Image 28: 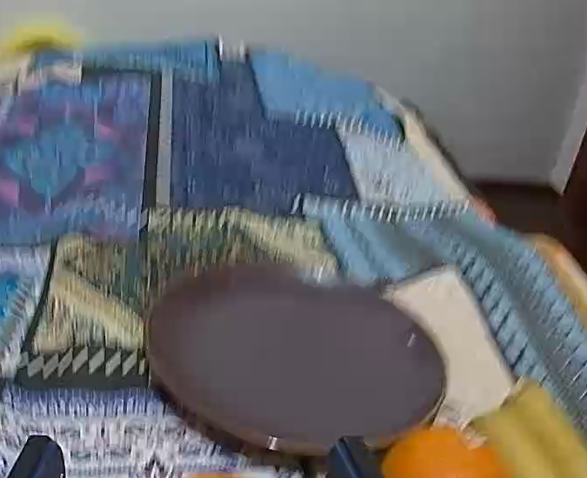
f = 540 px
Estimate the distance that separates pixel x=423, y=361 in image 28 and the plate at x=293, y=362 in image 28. ~87 mm
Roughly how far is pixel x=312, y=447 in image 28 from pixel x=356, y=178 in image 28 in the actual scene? ~373 mm
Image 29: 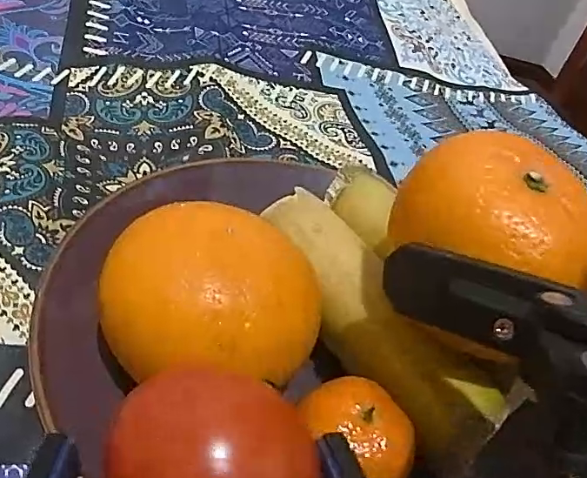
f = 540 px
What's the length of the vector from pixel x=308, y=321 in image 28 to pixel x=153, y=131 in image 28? ~289 mm
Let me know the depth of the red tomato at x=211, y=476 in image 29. ~91 mm
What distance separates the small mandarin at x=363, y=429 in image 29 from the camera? ~131 mm
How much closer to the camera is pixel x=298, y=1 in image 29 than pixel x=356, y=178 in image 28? 225 mm
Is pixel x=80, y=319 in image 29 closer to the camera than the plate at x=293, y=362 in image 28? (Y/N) Y
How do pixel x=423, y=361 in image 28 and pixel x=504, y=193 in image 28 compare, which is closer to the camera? pixel x=423, y=361 in image 28
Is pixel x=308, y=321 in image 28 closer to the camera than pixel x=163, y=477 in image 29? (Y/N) N
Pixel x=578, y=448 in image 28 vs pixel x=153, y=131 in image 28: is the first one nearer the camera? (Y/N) Y
